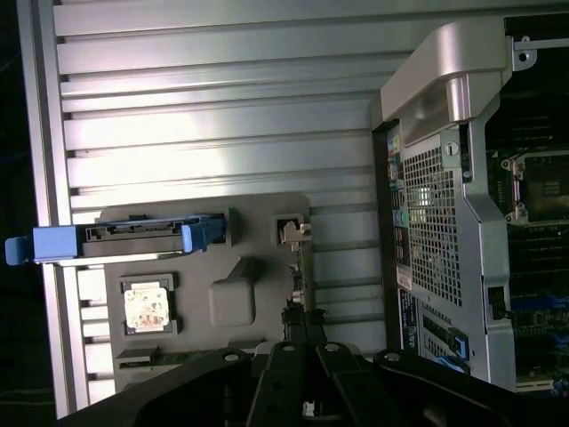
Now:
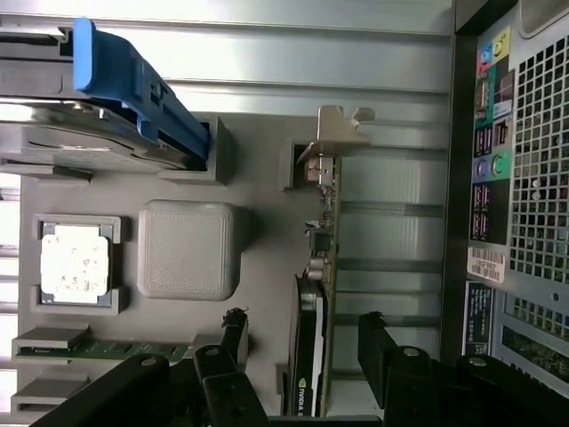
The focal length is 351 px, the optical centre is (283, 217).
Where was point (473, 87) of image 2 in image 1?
[386, 165]
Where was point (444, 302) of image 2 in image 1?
[385, 303]
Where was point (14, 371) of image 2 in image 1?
[112, 380]
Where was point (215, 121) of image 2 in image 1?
[227, 211]
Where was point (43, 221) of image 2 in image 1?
[122, 282]
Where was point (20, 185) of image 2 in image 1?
hidden
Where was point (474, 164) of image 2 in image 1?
[393, 213]
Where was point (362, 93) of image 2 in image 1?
[318, 173]
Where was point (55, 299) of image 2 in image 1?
[136, 330]
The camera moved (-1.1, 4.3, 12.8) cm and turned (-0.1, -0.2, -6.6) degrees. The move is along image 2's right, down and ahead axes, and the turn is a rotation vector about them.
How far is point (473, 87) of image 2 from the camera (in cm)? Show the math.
Match in image 1: (386, 165)
Lens distortion: small
Without the rotation = (386, 165) rotated by (0.1, 0.2, 6.6) degrees = (393, 177)
Disparity in y = 177 - 87 = 90 px
Pixels from centre = 177 - 217 = -40 px
Depth = (focal length × move down - pixels from centre × move ahead) / disparity = (351 × 4.3 - (-40) × 12.8) / 90 = (1509.3 - (-512)) / 90 = 2021.3 / 90 = 22.5 cm
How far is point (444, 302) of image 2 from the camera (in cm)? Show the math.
Match in image 1: (385, 303)
Lens distortion: small
Without the rotation = (385, 303) rotated by (0.1, 0.2, 6.6) degrees = (376, 314)
Disparity in x = 376 - 444 = -68 px
Pixels from centre = 376 - 283 = 93 px
Depth = (focal length × move right - pixels from centre × move ahead) / disparity = (351 × (-1.1) - 93 × 12.8) / (-68) = (-386.1 - 1190.4) / (-68) = -1576.5 / (-68) = 23.2 cm
